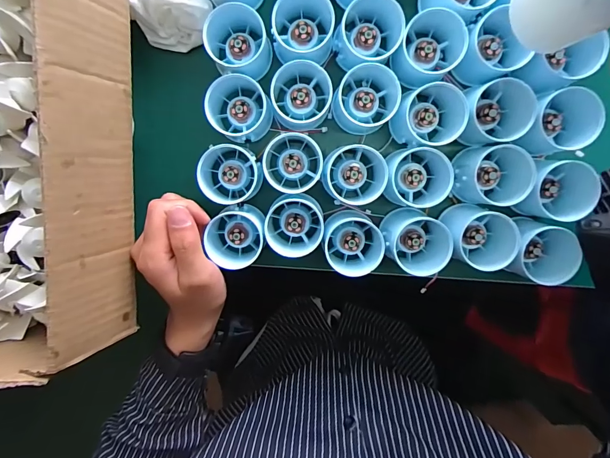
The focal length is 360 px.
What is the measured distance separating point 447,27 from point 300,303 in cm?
40.5

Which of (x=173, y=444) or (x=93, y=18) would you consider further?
(x=173, y=444)

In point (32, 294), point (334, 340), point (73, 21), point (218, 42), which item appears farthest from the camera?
point (334, 340)

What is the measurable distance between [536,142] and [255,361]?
45.2cm

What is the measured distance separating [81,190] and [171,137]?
158 millimetres

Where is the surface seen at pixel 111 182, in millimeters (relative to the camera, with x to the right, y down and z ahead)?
(-158, -39, 287)

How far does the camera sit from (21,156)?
0.260m

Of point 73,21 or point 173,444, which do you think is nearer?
point 73,21

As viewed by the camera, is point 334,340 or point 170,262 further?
point 334,340

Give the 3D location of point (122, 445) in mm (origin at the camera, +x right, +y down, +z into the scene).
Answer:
(-184, 216, 372)

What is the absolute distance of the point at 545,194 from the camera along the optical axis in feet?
1.108

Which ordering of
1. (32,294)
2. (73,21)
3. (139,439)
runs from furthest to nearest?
1. (139,439)
2. (32,294)
3. (73,21)

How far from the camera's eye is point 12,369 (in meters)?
0.275

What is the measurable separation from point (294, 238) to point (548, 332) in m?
0.672

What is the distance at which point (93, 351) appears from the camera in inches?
11.57

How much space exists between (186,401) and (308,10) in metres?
0.404

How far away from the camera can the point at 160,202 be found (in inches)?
11.51

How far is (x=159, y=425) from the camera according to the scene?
0.373 m

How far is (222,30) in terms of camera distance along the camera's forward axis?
320mm

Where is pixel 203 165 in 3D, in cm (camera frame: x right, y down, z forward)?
(-8.8, -5.7, 31.0)

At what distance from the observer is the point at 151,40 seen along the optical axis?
1.061 ft

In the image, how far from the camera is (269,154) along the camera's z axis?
350 millimetres

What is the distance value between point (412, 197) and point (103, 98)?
0.283 m
